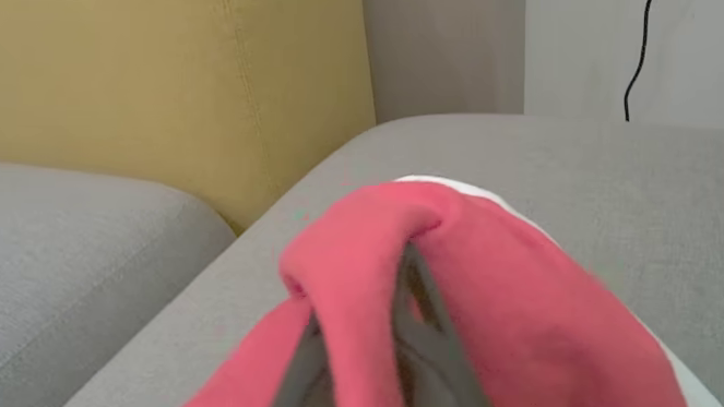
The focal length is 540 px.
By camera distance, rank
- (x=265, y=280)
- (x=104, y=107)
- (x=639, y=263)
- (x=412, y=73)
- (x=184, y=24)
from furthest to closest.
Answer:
(x=412, y=73)
(x=104, y=107)
(x=184, y=24)
(x=265, y=280)
(x=639, y=263)

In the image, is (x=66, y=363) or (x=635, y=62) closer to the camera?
(x=66, y=363)

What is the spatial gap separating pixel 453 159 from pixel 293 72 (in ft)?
0.77

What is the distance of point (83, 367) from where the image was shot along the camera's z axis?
436mm

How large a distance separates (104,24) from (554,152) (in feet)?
1.59

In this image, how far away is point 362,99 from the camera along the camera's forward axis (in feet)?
2.51

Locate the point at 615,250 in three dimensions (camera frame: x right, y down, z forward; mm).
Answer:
(163, 30, 335)

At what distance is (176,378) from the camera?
0.991ft

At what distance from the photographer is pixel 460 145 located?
1.662 ft

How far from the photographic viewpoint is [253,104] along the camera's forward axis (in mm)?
587

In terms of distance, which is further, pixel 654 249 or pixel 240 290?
pixel 240 290

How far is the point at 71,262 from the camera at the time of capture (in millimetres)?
481

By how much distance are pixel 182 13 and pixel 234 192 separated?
8.03 inches

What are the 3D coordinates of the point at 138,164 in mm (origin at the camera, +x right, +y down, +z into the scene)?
(-276, -49, 668)

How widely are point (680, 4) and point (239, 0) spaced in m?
0.71

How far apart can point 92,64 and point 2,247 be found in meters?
0.23

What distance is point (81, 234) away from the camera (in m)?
0.52

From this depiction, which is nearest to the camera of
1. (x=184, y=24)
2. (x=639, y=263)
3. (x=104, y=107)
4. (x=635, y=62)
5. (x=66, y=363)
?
(x=639, y=263)

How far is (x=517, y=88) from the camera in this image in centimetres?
91.2

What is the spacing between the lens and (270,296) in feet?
1.14

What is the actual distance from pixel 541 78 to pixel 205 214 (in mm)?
684

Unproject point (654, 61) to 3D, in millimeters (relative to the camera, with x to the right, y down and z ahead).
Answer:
(501, -243, 893)
